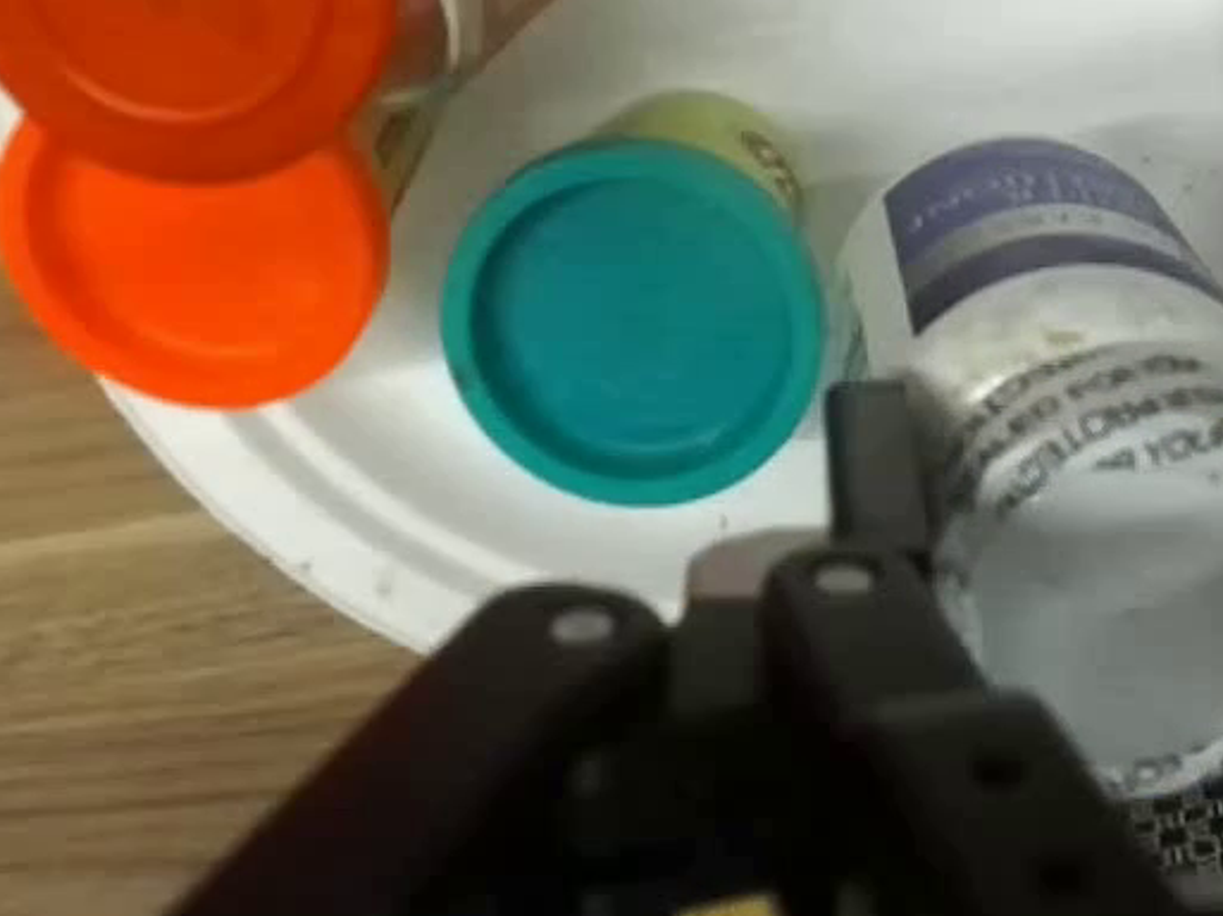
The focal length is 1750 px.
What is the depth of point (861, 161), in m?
0.27
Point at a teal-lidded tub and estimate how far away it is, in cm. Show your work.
Pixel: (635, 320)
Edge pixels: (504, 188), (770, 455)
Size in the image = sqrt((770 - 504)^2 + (455 - 188)^2) = 377 px
Real size: about 4.9 cm
Depth = focal length * real size / size in the image = 1750 * 4.9 / 377 = 22.7 cm
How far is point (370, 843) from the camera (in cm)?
9.7
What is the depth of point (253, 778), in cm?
32.6
